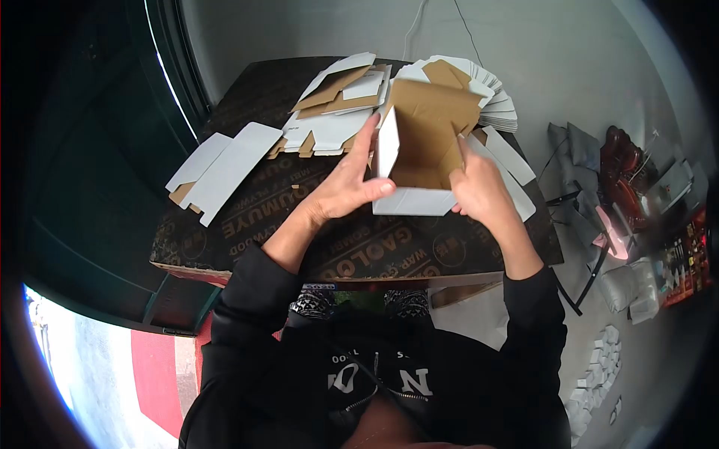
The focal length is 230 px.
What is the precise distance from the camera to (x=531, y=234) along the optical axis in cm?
41.9

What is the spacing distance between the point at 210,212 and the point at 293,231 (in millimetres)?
206

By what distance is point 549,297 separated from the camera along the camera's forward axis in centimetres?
24.8

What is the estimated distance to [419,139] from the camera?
12.39 inches

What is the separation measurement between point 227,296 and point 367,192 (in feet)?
0.774

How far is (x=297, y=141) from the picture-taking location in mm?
418

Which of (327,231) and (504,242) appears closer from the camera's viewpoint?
(504,242)

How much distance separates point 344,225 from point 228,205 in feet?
0.752

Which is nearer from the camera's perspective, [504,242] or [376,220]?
[504,242]

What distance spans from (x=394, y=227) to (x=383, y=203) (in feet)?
0.250

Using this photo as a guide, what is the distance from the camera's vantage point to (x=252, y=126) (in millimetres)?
439

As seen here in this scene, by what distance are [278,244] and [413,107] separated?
0.795 feet

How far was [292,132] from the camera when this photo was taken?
17.30 inches

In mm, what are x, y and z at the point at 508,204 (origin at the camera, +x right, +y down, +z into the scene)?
(159, -27, 235)

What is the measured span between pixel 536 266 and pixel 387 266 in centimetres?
22.6

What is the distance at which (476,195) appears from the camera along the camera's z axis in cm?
24.5

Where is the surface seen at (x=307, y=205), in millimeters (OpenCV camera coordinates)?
(-81, -28, 282)

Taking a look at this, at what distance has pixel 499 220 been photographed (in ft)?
0.774

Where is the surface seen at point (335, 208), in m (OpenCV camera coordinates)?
(-0.044, -0.022, 0.272)

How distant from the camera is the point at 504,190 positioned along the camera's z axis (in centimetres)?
24.3
